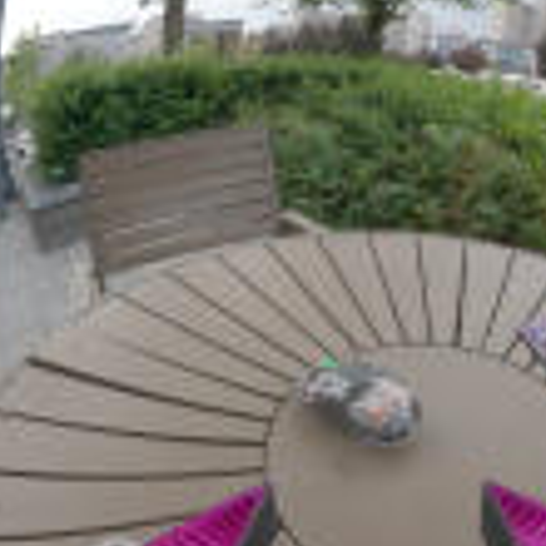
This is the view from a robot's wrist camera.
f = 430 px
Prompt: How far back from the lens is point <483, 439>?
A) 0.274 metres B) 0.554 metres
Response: A

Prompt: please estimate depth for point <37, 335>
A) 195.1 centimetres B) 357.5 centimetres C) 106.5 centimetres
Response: A

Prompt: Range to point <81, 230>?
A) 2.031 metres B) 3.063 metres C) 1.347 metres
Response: B

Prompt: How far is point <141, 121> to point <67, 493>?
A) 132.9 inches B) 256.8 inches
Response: A

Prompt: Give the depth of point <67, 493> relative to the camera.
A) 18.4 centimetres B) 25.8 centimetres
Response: B

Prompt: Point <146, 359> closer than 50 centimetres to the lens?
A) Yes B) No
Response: A

